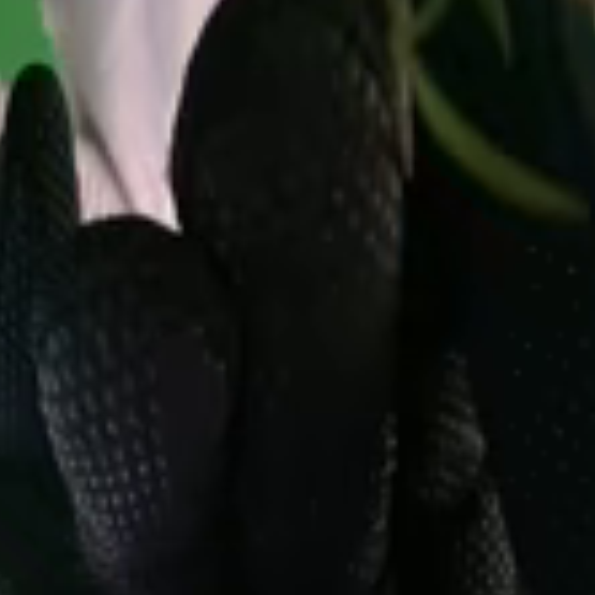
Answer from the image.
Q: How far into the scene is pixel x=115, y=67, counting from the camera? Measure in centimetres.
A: 69.4
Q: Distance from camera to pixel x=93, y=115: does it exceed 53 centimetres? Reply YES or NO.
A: YES
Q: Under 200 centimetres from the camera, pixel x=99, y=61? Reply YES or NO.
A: YES
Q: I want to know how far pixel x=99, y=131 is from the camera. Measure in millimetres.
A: 712
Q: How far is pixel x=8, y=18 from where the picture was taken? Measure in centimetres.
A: 106.7
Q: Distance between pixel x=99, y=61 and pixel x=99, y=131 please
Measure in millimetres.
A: 46
